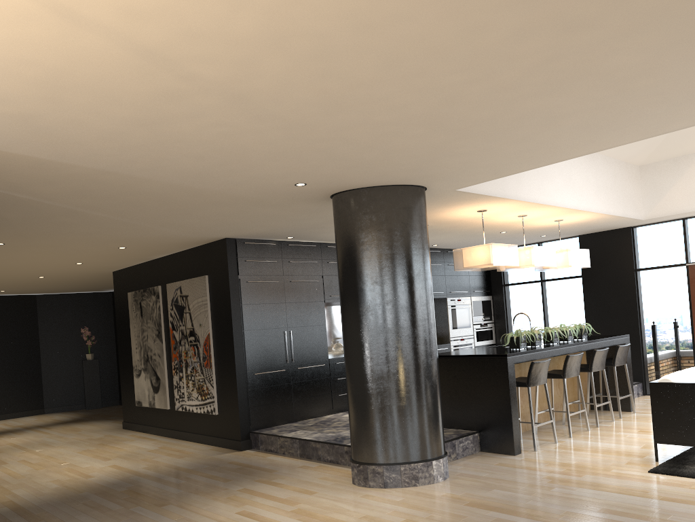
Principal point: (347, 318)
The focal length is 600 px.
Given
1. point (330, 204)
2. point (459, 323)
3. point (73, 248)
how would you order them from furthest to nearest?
1. point (459, 323)
2. point (73, 248)
3. point (330, 204)

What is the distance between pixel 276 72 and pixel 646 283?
28.0 ft

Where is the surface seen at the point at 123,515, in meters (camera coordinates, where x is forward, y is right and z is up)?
(5.21, -1.95, -1.71)

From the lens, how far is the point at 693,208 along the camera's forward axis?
28.0ft

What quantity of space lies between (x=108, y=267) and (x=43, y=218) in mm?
4203

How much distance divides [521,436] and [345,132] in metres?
4.59

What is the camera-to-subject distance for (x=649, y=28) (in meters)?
2.72

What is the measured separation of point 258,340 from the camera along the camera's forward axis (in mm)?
7900

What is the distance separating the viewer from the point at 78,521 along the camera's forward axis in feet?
16.8

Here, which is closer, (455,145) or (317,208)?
(455,145)

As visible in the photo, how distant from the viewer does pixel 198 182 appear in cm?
483

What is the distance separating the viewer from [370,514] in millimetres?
4715

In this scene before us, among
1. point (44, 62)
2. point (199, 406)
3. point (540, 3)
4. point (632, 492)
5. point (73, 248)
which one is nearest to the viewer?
point (540, 3)

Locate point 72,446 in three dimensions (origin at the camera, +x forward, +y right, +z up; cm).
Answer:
(900, -412, -192)

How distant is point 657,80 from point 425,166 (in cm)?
186

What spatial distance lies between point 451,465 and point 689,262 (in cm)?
568

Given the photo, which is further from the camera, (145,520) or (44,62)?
(145,520)

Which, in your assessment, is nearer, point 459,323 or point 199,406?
point 199,406

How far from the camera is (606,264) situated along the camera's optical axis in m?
10.00

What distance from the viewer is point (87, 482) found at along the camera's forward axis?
6.54m

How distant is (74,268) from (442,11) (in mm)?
8682

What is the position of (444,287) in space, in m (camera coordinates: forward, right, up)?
(10.64, 1.72, 0.56)

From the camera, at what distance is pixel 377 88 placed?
3164 mm
